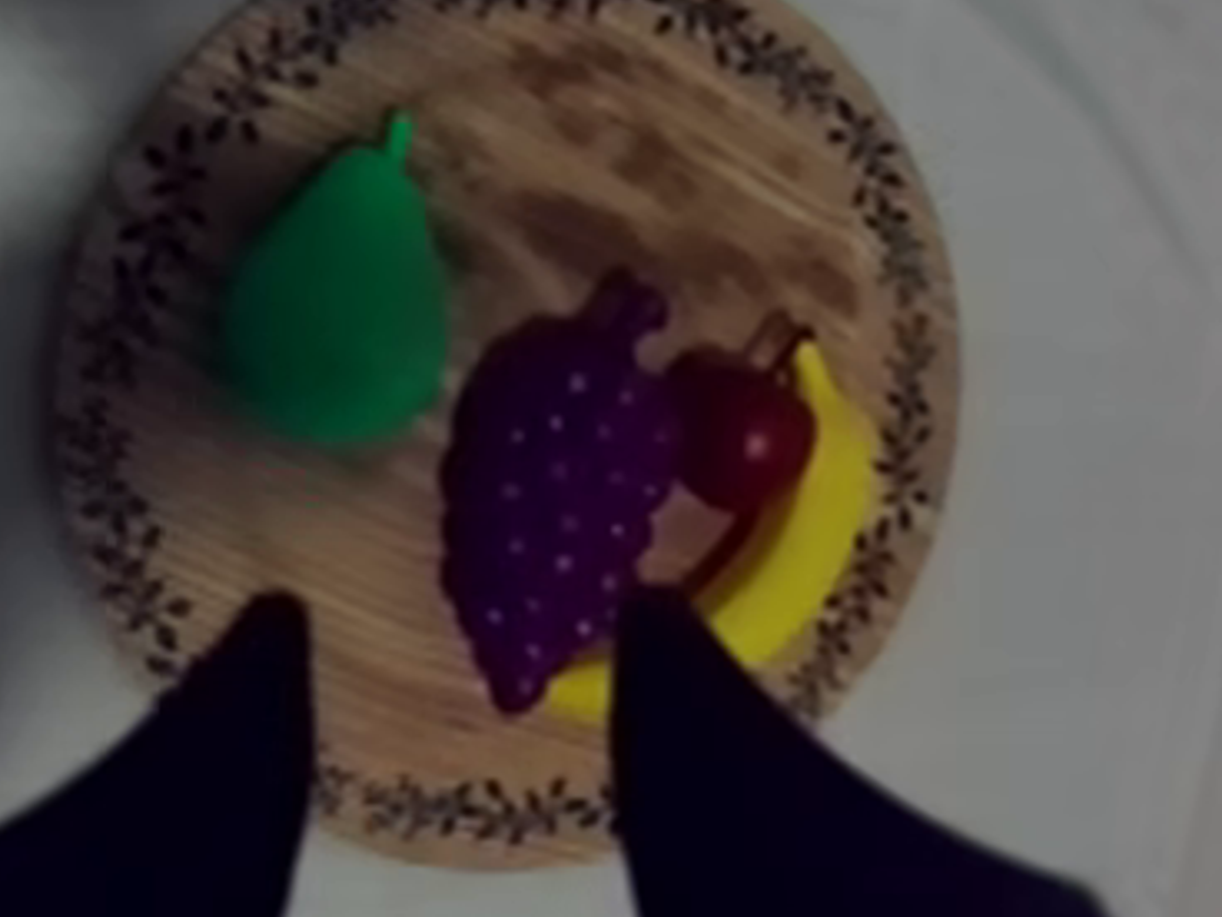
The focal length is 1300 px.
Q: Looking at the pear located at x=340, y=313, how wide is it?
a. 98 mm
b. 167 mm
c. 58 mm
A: c.
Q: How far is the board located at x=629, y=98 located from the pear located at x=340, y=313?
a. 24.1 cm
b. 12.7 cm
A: b.
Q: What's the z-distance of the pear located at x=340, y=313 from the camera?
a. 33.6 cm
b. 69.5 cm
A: a.
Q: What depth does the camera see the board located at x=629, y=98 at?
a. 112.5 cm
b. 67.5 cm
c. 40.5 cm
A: c.
